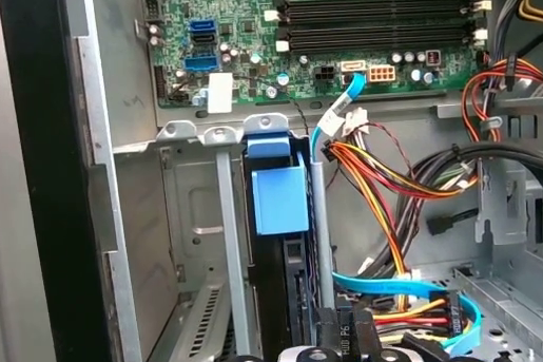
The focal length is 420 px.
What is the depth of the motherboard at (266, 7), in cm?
28.7
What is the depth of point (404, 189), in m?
0.26
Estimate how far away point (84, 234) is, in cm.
14.3
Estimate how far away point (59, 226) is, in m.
0.14
